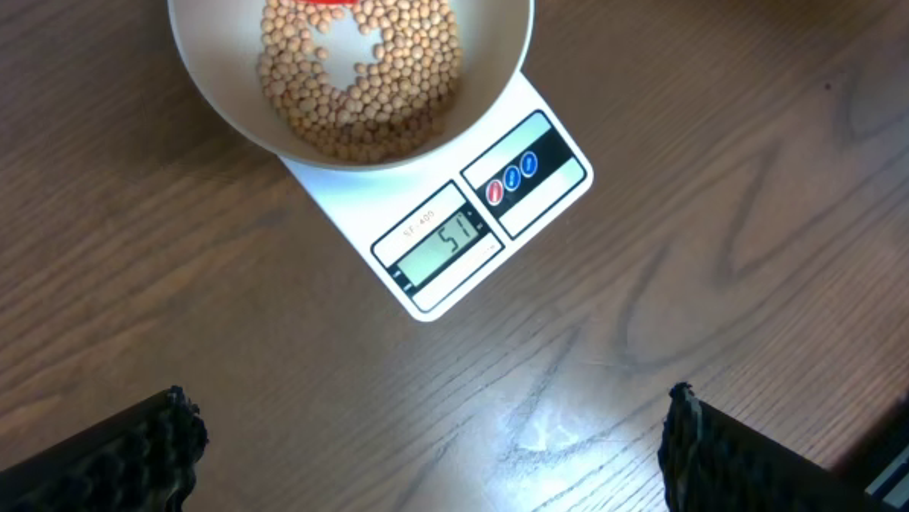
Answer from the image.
[request] I'm trying to aim at the bowl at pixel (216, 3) — tell me the sideways and up/down shift.
[reply] 11.1 cm left; 7.5 cm up
[request] Relative to the hand, does the display fall on the left or right?
[reply] Right
[request] how far ahead along the gripper direction is the bowl
[reply] Approximately 20.7 cm
